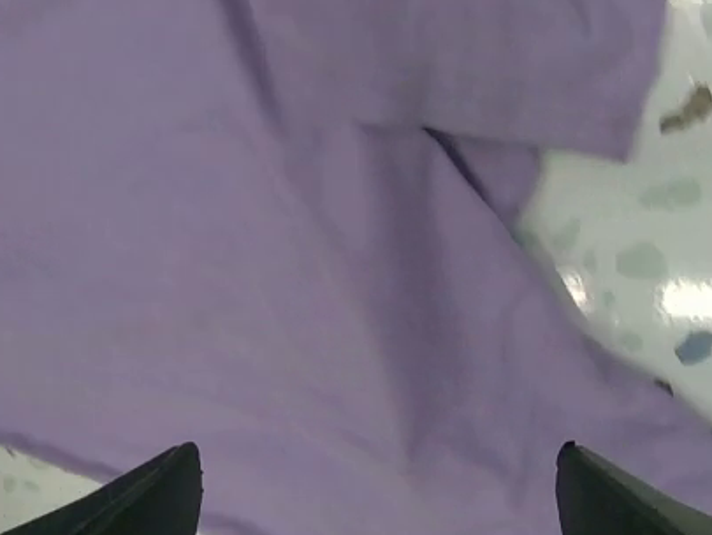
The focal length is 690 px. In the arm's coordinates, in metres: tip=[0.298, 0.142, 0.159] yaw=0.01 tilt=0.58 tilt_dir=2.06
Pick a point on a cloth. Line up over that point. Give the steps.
Cloth: at (148, 196)
Where the gripper would land: (484, 290)
Error right in the picture ≈ -0.148 m
Error up in the picture ≈ 0.033 m
Picture right, in the arm's axes = (cos(yaw), sin(yaw)) = (cos(0.01), sin(0.01)) = (1.000, 0.010)
Picture up, in the arm's axes = (-sin(yaw), cos(yaw)) = (-0.010, 1.000)
Move = error right · picture right + error up · picture up = -0.148 · (1.000, 0.010) + 0.033 · (-0.010, 1.000) = (-0.148, 0.032) m
Goal = tip + move = (0.298, 0.142) + (-0.148, 0.032) = (0.150, 0.174) m
Distance to move = √((-0.148)² + 0.032²) = 0.151 m
Already lined up (within 0.02 m)? 0.151 ≥ 0.02, so no
